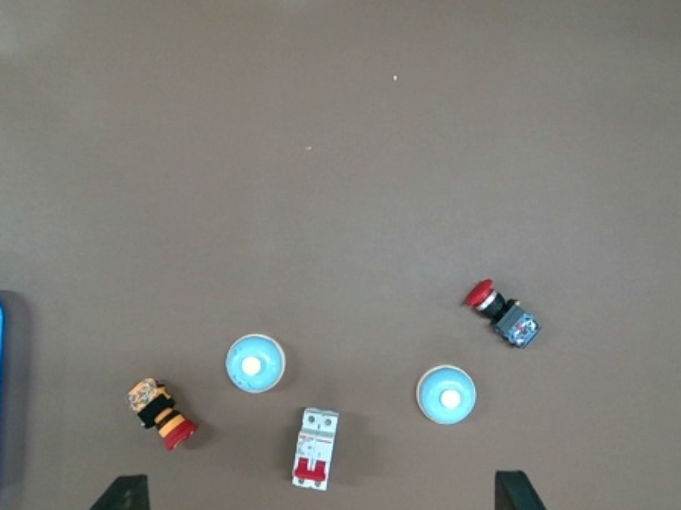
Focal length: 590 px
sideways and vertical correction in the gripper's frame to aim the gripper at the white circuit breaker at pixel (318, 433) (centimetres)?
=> You'd move 3 centimetres left and 16 centimetres down.
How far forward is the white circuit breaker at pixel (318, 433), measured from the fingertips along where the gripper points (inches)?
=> Around 17 inches forward.
